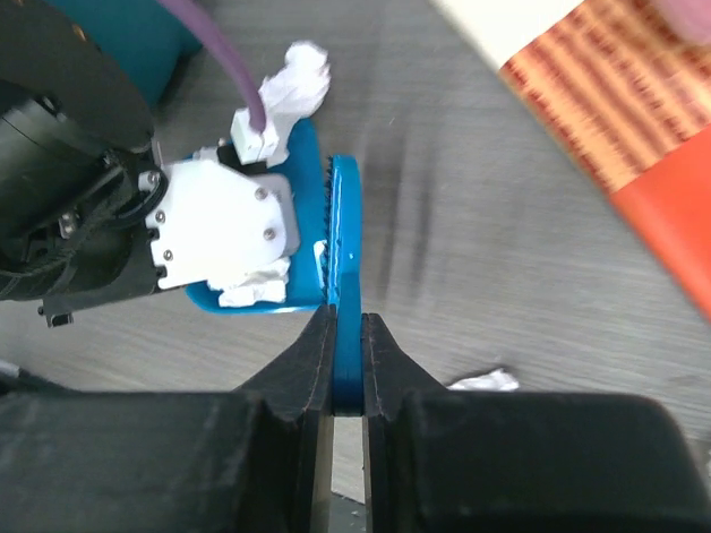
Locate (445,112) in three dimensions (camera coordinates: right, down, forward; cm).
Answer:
(5.4, -9.3, 26.7)

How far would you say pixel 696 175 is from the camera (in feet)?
0.731

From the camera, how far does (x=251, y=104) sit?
7.28 inches

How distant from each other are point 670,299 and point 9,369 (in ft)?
1.861

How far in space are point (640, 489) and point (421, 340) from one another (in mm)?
263

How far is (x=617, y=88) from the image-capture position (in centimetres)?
22.9

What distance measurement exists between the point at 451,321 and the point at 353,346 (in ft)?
0.562

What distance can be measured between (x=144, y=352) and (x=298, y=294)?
0.172 metres

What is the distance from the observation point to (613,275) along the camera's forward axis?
0.246 m

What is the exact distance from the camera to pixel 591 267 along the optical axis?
25.0cm

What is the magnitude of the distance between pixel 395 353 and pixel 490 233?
0.183 metres

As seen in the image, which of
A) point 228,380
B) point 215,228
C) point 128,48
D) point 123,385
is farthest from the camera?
point 123,385

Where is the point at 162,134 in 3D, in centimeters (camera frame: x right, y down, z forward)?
(-14.9, -10.2, 34.2)

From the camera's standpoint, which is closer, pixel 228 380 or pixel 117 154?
pixel 117 154

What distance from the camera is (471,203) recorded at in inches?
10.55

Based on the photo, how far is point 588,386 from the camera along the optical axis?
0.846 ft

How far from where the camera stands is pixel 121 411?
34 mm

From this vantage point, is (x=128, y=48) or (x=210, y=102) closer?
(x=128, y=48)

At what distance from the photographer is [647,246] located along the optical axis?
23.7 cm

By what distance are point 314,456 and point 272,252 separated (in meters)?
0.154

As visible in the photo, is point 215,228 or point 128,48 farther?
point 128,48

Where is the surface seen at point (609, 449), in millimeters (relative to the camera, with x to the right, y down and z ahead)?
(18, 13, 32)

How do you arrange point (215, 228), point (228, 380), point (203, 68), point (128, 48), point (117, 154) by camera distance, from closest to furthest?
point (117, 154) < point (215, 228) < point (128, 48) < point (203, 68) < point (228, 380)
